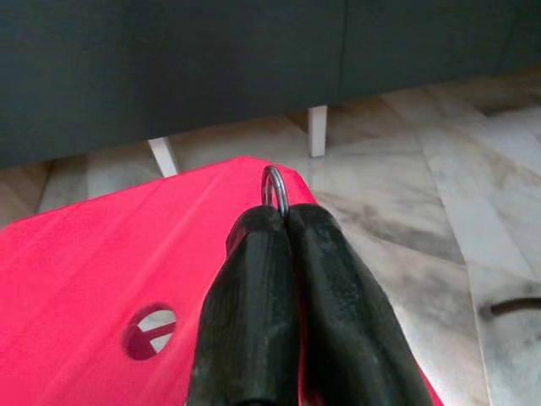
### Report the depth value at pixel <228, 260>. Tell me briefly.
The distance between the lens and pixel <228, 260> is 6.8 cm.

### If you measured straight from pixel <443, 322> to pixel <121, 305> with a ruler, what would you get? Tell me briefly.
Pixel <443, 322> and pixel <121, 305> sit about 59.2 cm from each other.

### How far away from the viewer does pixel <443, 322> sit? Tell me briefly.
The depth of pixel <443, 322> is 60.8 cm.

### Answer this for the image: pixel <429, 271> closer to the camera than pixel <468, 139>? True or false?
true

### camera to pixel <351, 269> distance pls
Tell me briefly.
In this image, the depth of pixel <351, 269> is roughly 6.3 cm.

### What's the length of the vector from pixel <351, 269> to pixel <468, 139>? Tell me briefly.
The actual distance between pixel <351, 269> and pixel <468, 139> is close to 102.0 cm.

